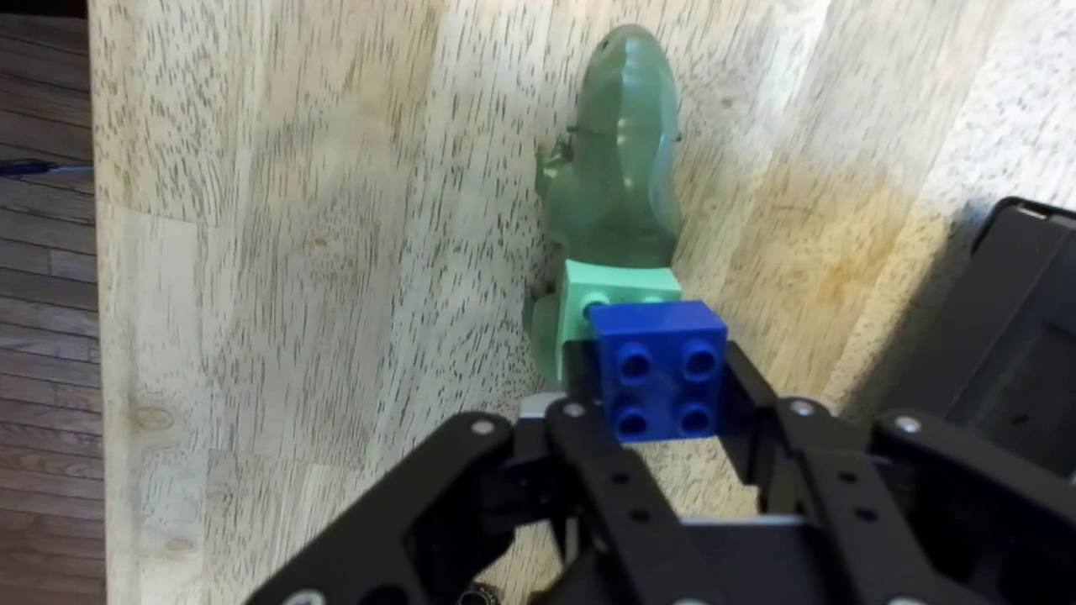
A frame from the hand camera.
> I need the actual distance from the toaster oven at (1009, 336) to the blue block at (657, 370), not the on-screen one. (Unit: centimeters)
About 14.8 cm apart.
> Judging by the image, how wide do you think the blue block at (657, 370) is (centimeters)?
Something like 2.9 cm.
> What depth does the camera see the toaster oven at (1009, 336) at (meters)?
That's 0.212 m.
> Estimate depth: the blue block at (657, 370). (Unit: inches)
Around 5.8 in.
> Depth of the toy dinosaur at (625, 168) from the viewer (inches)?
6.9 in, roughly.
